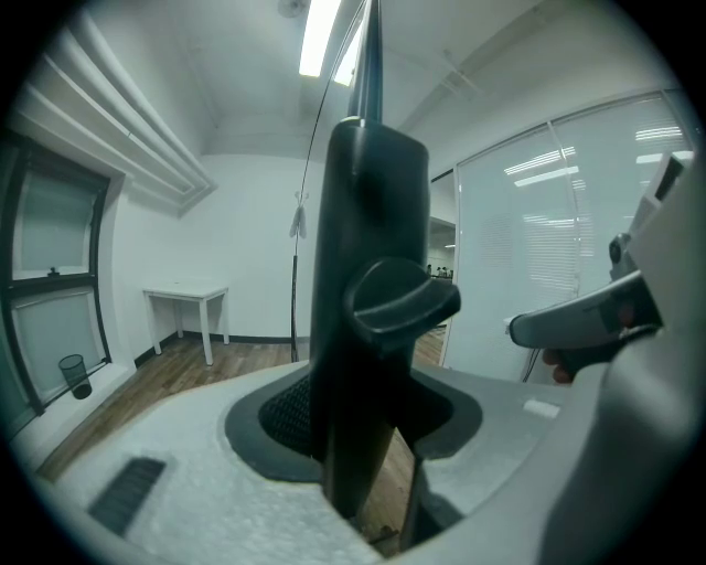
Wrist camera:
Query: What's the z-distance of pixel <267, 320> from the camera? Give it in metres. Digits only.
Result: 2.02
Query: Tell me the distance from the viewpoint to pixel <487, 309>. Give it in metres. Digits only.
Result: 1.31
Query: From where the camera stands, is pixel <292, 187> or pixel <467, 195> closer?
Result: pixel <467, 195>
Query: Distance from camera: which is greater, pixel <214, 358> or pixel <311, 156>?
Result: pixel <311, 156>
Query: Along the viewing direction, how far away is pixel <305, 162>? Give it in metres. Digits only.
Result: 1.99
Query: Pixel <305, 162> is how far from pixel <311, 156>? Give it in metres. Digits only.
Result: 0.19
